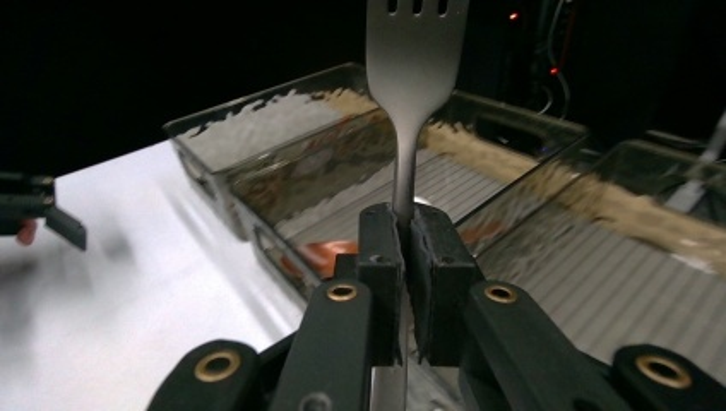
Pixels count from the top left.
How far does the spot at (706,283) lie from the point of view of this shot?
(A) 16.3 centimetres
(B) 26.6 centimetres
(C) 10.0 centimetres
B
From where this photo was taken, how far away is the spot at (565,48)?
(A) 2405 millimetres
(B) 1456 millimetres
B
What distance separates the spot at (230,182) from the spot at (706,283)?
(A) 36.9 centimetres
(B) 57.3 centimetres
A
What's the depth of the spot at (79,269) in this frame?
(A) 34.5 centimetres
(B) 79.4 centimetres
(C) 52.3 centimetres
A
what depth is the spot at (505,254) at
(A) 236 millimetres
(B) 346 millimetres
A
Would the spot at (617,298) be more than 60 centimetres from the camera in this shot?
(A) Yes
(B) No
B
